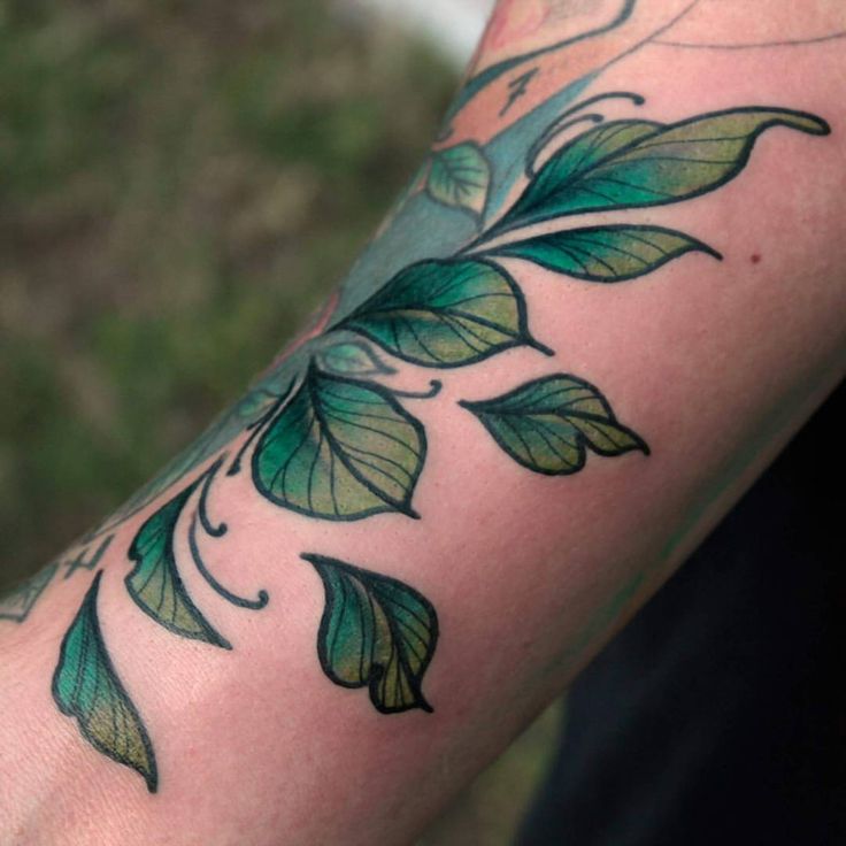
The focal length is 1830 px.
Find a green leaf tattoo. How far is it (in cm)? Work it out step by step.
Position in the image: (368, 421)
Endpoints: (81, 725), (730, 110)
Size in the image = √((730 - 81)² + (725 - 110)²) = 894 px
Actual size ≈ 16.0 cm
Distance from the camera = focal length · actual size / size in the image = 1830 · 16.0 / 894 = 32.8 cm
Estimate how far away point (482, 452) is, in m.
0.322
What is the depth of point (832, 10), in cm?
33.0
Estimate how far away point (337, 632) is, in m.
0.318
